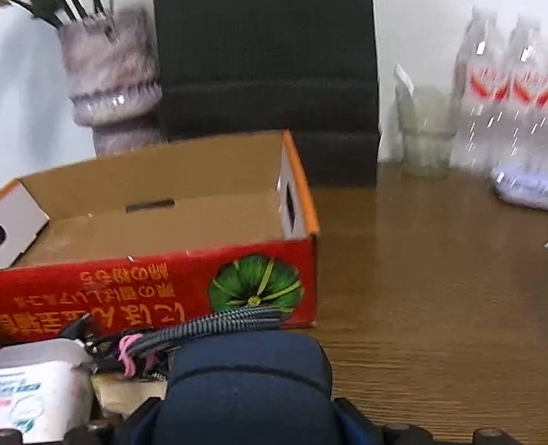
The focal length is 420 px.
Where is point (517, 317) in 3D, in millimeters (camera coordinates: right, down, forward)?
(182, 61, 271)

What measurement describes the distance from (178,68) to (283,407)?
454 mm

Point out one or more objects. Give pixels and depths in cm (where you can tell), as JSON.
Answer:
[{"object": "wipes pack", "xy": [32, 390], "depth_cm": 18.1}, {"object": "rounded dark blue pouch", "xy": [247, 396]}, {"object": "black paper bag", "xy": [264, 28], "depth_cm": 43.6}]

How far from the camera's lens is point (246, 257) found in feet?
0.802

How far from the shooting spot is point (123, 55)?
0.475m

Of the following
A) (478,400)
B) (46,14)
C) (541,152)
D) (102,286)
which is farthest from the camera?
(541,152)

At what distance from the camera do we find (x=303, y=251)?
0.246m

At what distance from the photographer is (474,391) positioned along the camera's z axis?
21.6cm

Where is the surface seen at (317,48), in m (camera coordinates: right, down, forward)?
(0.048, -0.190, 0.430)

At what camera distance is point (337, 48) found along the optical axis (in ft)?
1.385

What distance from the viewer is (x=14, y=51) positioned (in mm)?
605

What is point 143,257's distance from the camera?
0.794ft

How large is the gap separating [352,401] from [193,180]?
12.32 inches

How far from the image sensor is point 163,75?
478 mm

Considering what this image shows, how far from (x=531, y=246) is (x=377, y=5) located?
0.349 metres

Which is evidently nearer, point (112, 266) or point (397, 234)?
point (112, 266)

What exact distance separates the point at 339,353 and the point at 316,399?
0.155 m

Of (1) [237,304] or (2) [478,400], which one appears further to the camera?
(1) [237,304]
